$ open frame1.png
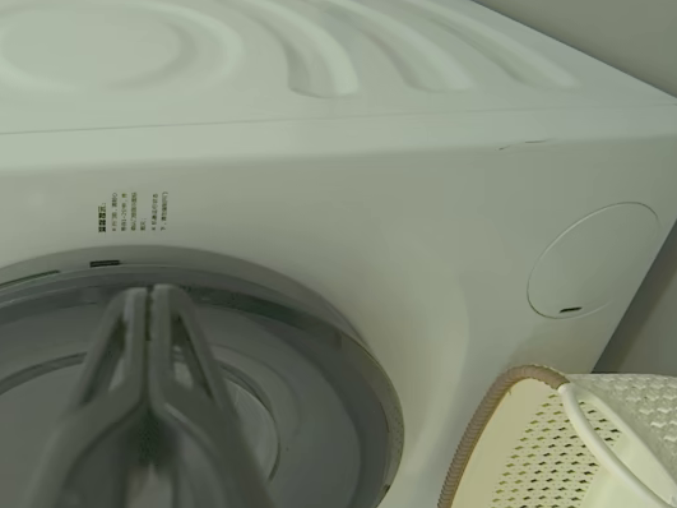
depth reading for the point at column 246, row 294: 21.7cm.
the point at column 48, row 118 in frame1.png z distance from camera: 21.2cm.
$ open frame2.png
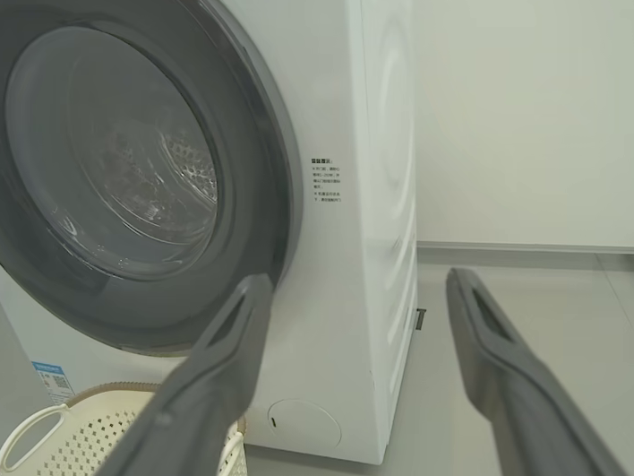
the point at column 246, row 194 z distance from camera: 47.3cm.
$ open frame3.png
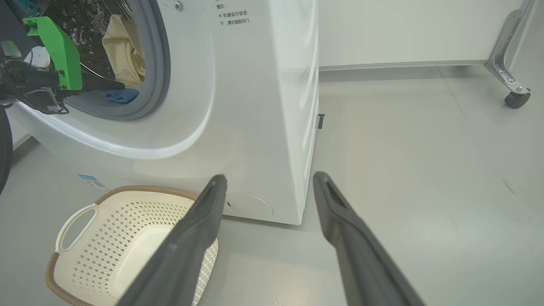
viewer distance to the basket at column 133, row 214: 53.4cm.
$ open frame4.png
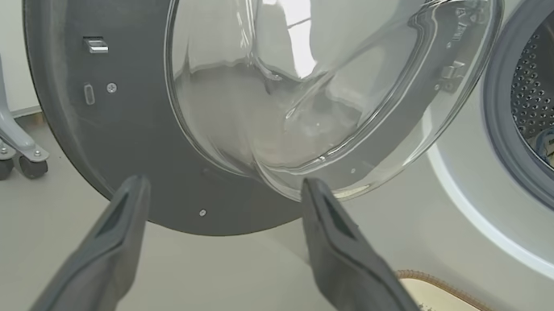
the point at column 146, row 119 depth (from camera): 29.4cm.
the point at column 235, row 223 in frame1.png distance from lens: 22.9cm.
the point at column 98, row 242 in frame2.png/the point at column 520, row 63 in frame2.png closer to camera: The point at column 98, row 242 in frame2.png.
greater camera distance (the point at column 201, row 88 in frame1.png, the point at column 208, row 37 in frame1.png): The point at column 208, row 37 in frame1.png.
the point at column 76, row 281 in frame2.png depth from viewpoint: 62.1cm.
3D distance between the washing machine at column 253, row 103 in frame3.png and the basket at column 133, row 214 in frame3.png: 46.9cm.
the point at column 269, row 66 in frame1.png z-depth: 28.0cm.
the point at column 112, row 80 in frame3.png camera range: 42.6cm.
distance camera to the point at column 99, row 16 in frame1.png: 30.8cm.
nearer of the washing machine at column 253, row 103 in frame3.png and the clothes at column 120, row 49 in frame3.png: The washing machine.
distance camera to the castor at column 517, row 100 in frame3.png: 65.7cm.
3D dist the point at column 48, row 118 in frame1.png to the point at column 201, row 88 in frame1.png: 6.6cm.
